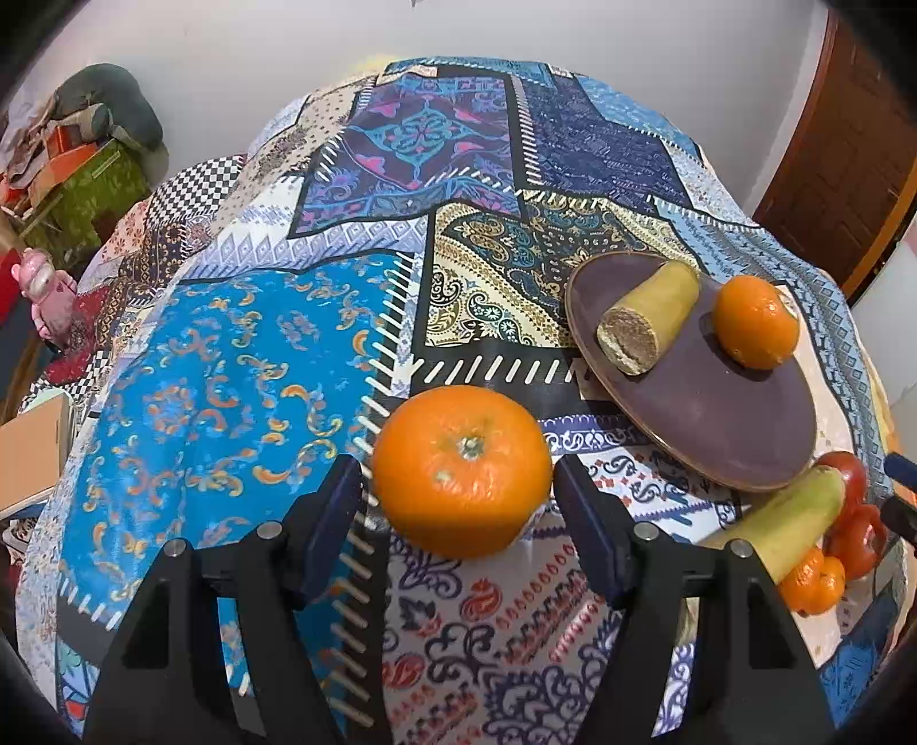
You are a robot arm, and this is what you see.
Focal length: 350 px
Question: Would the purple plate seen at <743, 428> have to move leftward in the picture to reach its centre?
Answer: yes

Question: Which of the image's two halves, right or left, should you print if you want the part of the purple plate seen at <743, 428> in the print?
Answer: right

